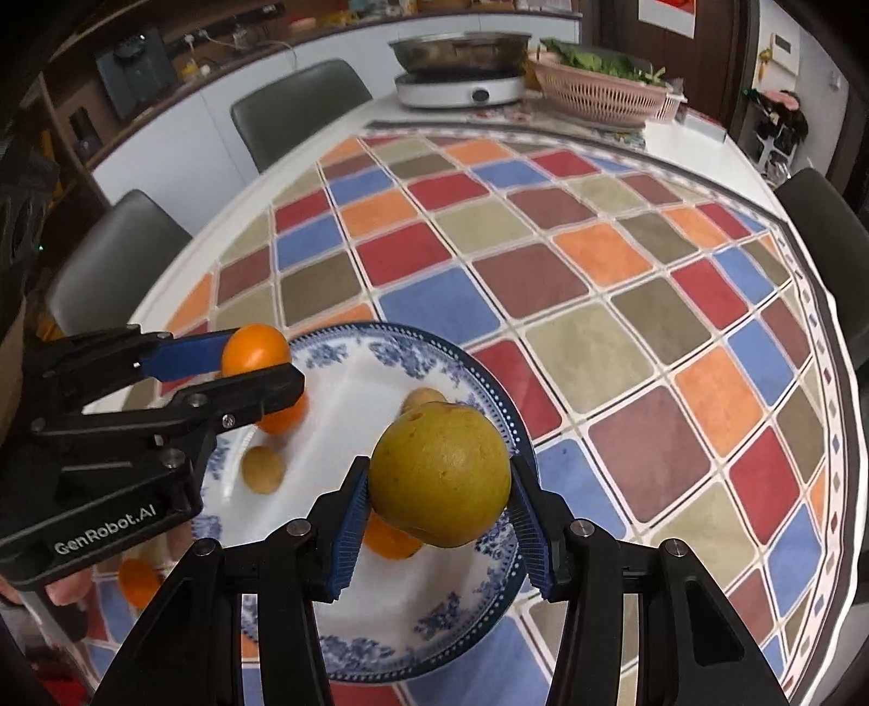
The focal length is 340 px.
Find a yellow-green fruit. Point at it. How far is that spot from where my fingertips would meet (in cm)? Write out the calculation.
Where the fingertips would meet: pixel (442, 467), depth ≈ 12.9 cm
Yellow-green fruit: pixel (441, 474), depth ≈ 9.4 cm
Forward = object depth − fingertip depth = 9.4 − 12.9 = -3.5 cm
Right of the fingertips ≈ 0.0 cm
Down from the fingertips ≈ -0.8 cm
Distance = √(forward² + right² + down²) = √((-3.5)² + 0.0² + (-0.8)²) = 3.6 cm
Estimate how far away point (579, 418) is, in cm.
18.1
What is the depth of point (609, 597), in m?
0.05
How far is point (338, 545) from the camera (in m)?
0.07
